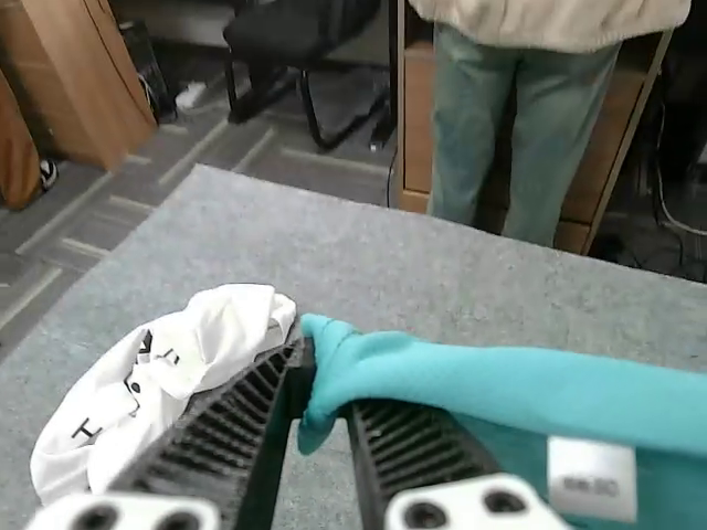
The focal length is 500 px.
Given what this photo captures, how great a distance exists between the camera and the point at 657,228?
4.647ft

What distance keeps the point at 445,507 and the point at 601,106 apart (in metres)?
1.07

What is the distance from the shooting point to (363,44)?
2.02m

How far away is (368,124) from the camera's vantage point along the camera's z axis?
2.02 metres

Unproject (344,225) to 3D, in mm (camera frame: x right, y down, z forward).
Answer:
(2, -43, 621)

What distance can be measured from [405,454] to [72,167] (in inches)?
87.17

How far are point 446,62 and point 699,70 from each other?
0.78 m

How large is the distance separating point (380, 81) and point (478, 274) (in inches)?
67.78

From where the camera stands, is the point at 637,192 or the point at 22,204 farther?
the point at 22,204

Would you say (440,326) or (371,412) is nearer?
(371,412)

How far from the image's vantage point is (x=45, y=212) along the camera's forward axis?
1811mm

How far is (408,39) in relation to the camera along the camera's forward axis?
1102 mm

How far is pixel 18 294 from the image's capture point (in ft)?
5.09

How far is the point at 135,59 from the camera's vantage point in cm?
198.2

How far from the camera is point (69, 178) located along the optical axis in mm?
1935

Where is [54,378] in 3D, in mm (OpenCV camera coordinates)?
(-284, 116, 500)
